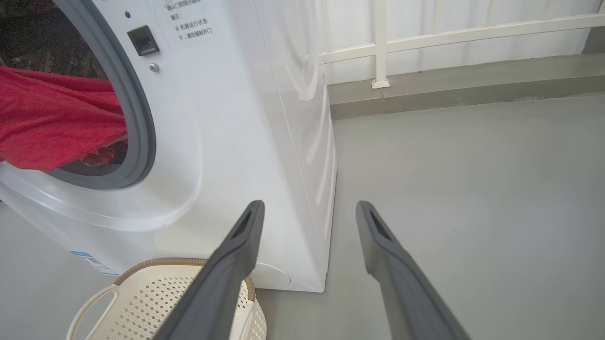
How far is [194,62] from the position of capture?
193mm

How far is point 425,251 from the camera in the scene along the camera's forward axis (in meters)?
0.51

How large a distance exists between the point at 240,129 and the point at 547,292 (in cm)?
58.8

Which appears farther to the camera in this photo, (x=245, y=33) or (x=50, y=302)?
(x=50, y=302)

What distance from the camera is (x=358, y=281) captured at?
490 mm

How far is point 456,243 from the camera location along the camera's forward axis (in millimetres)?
505

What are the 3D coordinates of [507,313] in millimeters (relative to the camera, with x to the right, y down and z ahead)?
(362, 217, 385)

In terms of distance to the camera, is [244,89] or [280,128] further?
[280,128]

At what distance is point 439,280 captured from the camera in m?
0.46

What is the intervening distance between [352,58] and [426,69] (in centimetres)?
38.3

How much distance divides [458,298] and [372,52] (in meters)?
1.01

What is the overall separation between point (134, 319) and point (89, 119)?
0.39m

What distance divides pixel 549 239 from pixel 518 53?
0.98 metres

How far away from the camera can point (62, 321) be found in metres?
0.56

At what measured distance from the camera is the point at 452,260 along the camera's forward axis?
47.9 cm

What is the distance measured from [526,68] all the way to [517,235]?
86.6 cm

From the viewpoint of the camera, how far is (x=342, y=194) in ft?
2.30

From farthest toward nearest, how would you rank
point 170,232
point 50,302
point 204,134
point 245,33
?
point 50,302 > point 170,232 > point 204,134 > point 245,33

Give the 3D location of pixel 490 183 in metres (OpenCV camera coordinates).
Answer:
(0.513, -0.017, 0.607)

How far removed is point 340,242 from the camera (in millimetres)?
572

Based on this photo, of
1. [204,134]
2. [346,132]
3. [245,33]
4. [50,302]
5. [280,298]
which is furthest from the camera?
[346,132]

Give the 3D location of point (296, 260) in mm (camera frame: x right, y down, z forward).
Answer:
(-9, 121, 394)

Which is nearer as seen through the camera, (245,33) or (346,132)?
(245,33)
